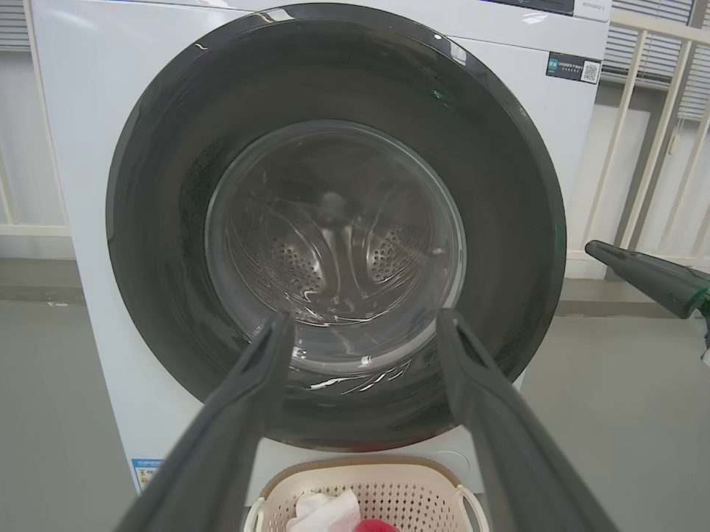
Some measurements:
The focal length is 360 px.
(1) how far away is the pale railing near <675, 111> from the camera in this shot
Solution: 134 centimetres
(2) Which of these is closer to the viewer: the door near <518, 222> or the spot at pixel <657, 133>?
Solution: the door near <518, 222>
(3) Is the spot at pixel <344, 217> in excess of 21 centimetres from the lens?
Solution: yep
(4) What distance is the spot at pixel <511, 314> from the camera at?
Solution: 44 centimetres
